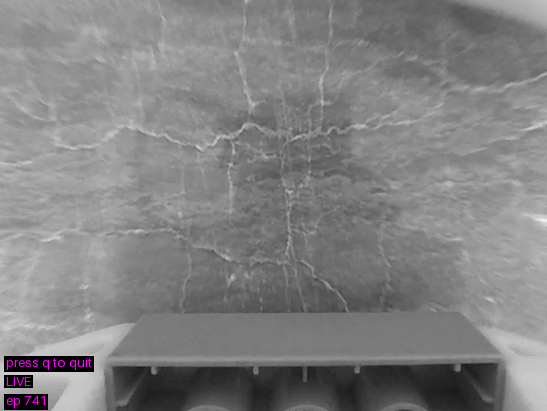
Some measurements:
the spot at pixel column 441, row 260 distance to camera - 4.1 inches.
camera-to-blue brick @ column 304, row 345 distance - 3.1 inches.
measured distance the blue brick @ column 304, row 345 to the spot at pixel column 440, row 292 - 1.7 inches.
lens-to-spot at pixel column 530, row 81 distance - 3.9 inches.
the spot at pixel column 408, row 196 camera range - 4.1 inches.
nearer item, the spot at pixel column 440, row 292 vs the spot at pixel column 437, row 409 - The spot at pixel column 437, row 409.
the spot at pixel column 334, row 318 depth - 3.5 inches.
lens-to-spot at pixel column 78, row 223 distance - 4.2 inches.
